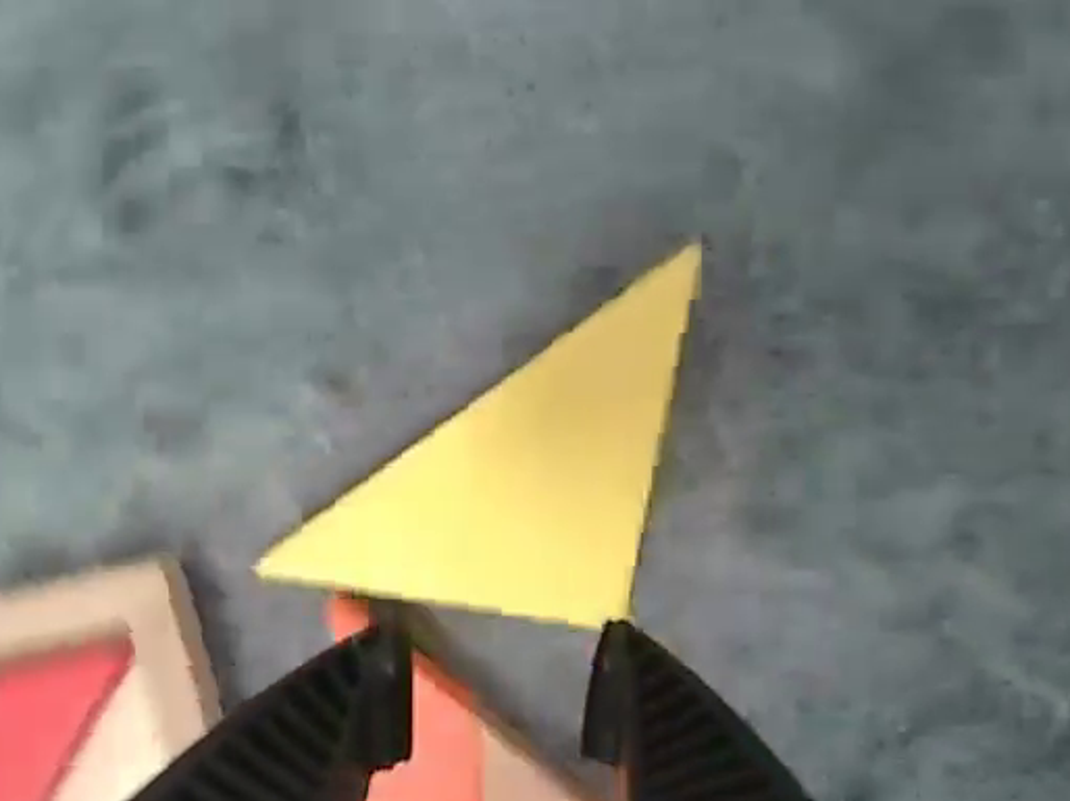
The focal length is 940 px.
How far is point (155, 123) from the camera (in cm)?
17.4
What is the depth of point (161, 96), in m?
0.173
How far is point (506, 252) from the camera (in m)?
0.170
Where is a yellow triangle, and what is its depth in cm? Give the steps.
Location: (523, 477)
Edges: (472, 401), (628, 614)
Size in the image = √((628 − 472)² + (614 − 401)²) = 264 px
Real size ≈ 4.9 cm
Distance from the camera = focal length × real size / size in the image = 940 × 4.9 / 264 = 17.4 cm
